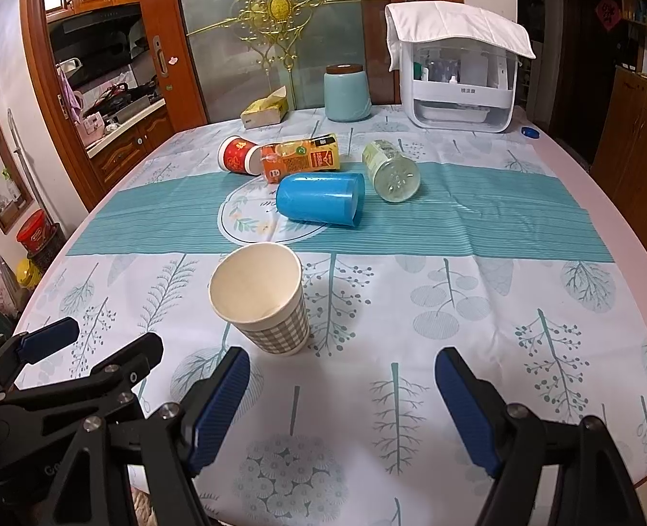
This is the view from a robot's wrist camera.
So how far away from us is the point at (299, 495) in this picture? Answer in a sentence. From where the picture was taken, the point at (299, 495) is about 16.9 centimeters away.
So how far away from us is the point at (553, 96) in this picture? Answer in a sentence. From where the picture was taken, the point at (553, 96) is about 195.4 centimeters away.
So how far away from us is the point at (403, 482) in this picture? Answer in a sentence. From where the picture was taken, the point at (403, 482) is about 16.6 centimeters away.
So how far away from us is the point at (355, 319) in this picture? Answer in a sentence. From where the picture was taken, the point at (355, 319) is about 27.5 centimeters away.
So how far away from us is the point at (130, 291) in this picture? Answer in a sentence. From where the picture was taken, the point at (130, 291) is about 34.4 centimeters away.
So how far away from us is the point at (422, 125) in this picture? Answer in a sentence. From where the picture was taken, the point at (422, 125) is about 57.8 centimeters away.
